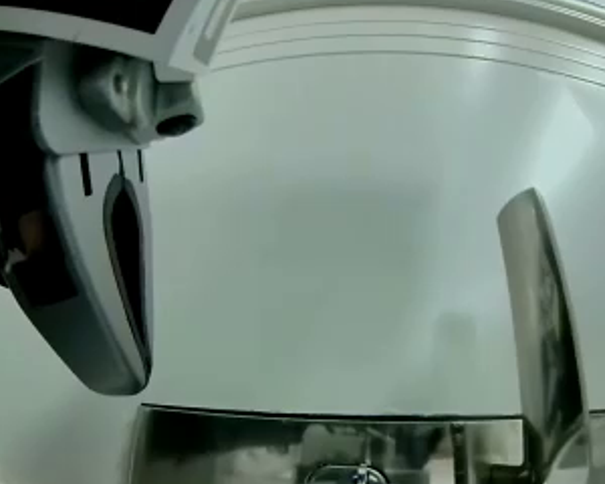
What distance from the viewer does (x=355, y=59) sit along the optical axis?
38.6cm

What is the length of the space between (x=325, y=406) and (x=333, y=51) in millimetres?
442

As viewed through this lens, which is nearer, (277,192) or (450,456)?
(450,456)

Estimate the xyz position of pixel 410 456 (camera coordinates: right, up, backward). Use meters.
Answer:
(0.046, -0.096, -0.108)

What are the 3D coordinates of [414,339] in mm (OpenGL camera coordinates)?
(61, -52, -153)

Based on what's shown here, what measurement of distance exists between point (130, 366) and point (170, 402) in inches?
3.00

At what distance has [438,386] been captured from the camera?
0.134 metres

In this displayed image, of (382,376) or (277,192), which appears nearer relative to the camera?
(382,376)

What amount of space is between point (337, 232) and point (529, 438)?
16.7 cm

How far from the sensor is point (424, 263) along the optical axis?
0.182 metres

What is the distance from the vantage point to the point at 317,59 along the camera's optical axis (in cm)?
40.3

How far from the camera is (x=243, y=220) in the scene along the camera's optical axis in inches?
9.38

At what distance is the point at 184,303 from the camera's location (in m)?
0.205

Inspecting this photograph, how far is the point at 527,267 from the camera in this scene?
0.099 meters

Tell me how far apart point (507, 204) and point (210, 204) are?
0.702 ft

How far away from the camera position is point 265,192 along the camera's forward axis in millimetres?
252

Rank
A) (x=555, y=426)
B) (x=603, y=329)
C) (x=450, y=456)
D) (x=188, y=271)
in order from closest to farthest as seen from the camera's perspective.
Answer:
(x=555, y=426)
(x=450, y=456)
(x=603, y=329)
(x=188, y=271)

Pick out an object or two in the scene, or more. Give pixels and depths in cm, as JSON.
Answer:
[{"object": "lock plate", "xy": [218, 456], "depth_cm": 13.1}]
